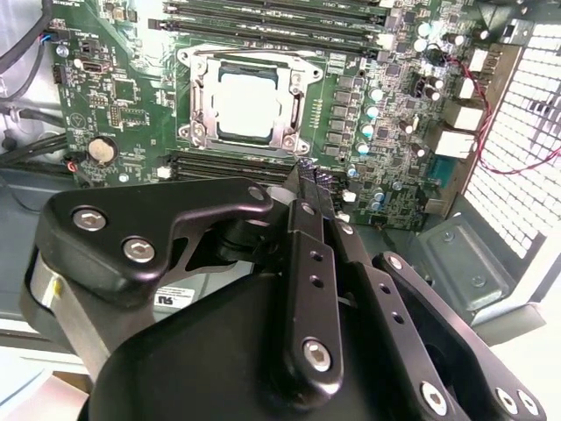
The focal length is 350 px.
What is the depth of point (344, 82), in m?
0.243
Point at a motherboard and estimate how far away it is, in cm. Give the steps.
Location: (181, 89)
Edges: (64, 114), (442, 114)
Apparent span = 442 - 64 = 378 px
Real span ~ 28.9 cm
Depth = focal length * real span / apparent span = 350 * 28.9 / 378 = 26.8 cm
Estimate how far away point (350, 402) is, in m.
0.064
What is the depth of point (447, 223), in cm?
24.4
